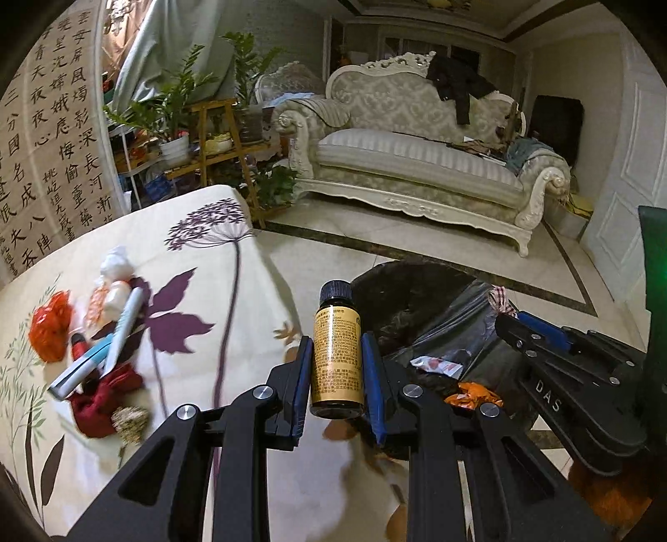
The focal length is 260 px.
Measured in 3D, the distance from point (231, 202) to point (302, 87) is one hundred thirty-five inches.
The vector from point (412, 143) to point (494, 282) has a length of thirty-six inches.
Depth-wise, of point (412, 143) and point (302, 87), the nearer is point (412, 143).
Point (202, 371) and point (189, 275) are four inches apart.
Measured from the camera, point (189, 275) is nine inches away.
Of point (231, 202) and point (493, 280), the more distant from the viewpoint is point (493, 280).
Point (494, 282) has a depth from the camera of forty-six inches.
The picture puts point (202, 371) at a depth of six inches.
